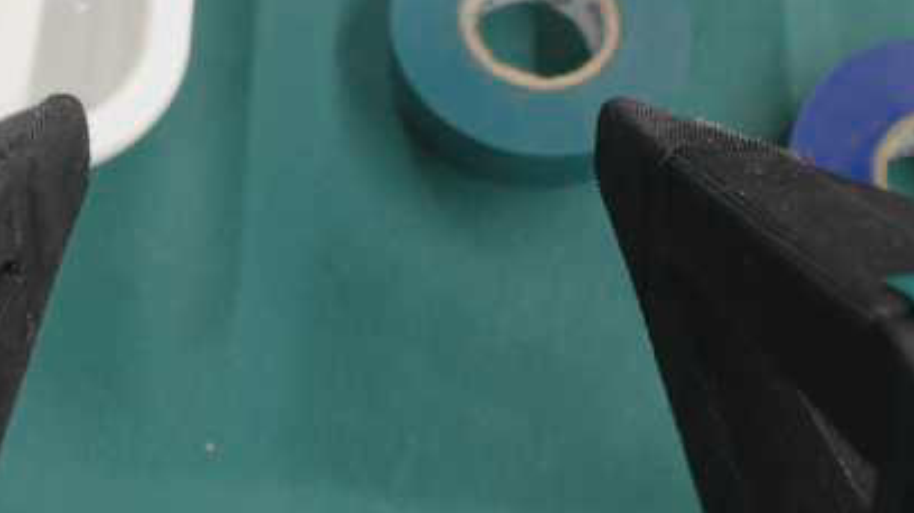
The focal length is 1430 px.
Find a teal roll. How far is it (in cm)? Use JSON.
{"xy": [511, 124], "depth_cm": 32.1}
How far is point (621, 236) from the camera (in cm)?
15.7
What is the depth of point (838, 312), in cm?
10.2
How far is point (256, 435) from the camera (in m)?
0.307
